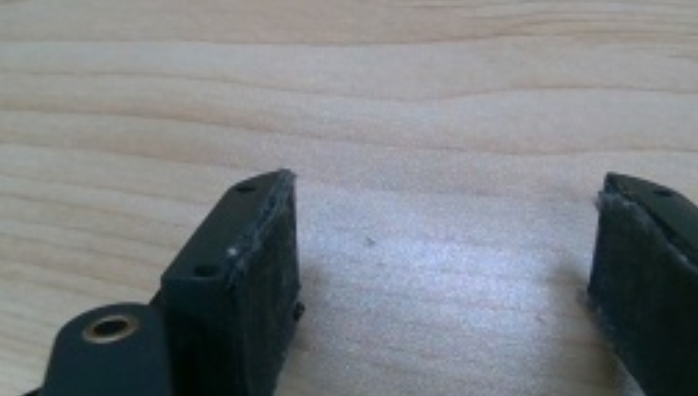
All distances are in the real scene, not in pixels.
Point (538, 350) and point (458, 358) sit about 1.4 cm from each other.
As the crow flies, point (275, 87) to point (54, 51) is 5.2 cm.
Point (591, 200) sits 11.6 cm from the camera.
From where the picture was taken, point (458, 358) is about 10.2 cm away.
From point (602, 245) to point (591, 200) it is 2.9 cm.
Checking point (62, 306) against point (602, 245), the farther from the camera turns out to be point (62, 306).
